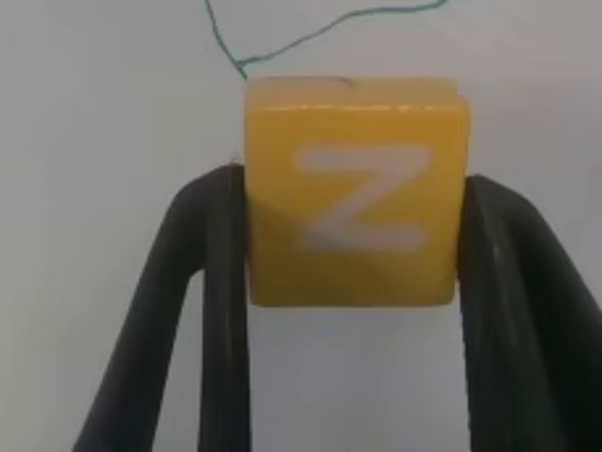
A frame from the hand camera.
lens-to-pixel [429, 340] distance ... 184 mm
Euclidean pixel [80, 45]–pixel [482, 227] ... 87 mm
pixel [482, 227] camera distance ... 111 mm
